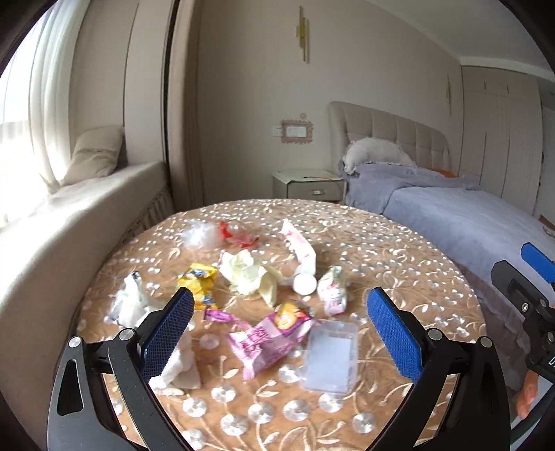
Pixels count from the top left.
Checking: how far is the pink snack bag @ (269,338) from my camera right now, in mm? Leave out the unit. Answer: 198
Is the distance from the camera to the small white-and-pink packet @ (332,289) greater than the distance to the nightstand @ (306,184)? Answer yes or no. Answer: no
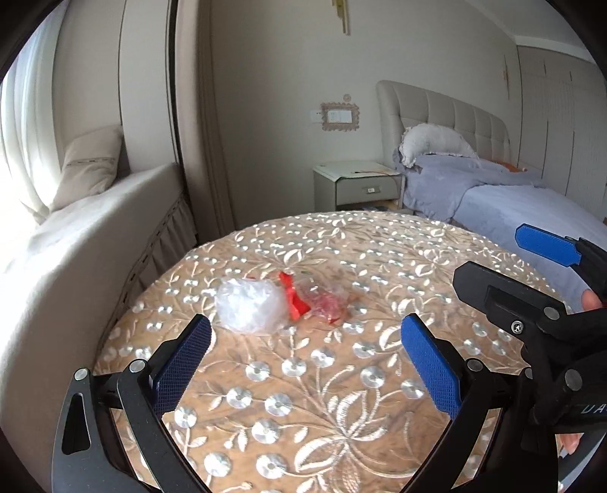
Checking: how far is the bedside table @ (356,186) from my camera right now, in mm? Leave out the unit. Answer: 1249
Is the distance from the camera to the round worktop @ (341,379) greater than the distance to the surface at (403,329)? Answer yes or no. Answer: yes
